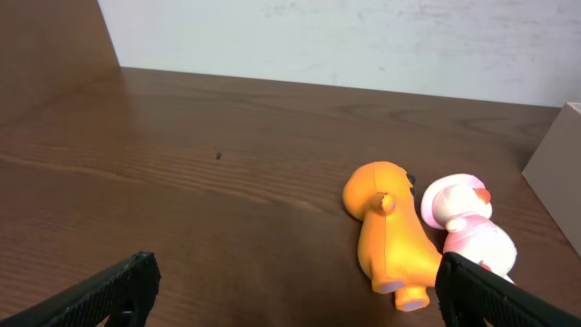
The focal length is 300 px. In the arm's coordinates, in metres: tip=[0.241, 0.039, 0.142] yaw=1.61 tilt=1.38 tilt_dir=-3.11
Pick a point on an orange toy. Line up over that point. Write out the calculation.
Orange toy: pixel (400, 258)
Spot straight below the gripper: below the image
Offset right in the image ≈ 0.085 m
Offset up in the image ≈ 0.079 m
Image right, in the arm's axes = (cos(yaw), sin(yaw)) = (cos(1.61), sin(1.61)) = (-0.039, 0.999)
Image up, in the arm's axes = (-sin(yaw), cos(yaw)) = (-0.999, -0.039)
Move = offset right * image right + offset up * image up = 0.085 * (-0.039, 0.999) + 0.079 * (-0.999, -0.039) = (-0.082, 0.082) m
New position = tip + move = (0.241, 0.039) + (-0.082, 0.082) = (0.159, 0.121) m
Length of the move = sqrt((-0.082)^2 + 0.082^2) = 0.116 m
Lined up before the move (within 0.02 m)? 0.116 >= 0.02, so no
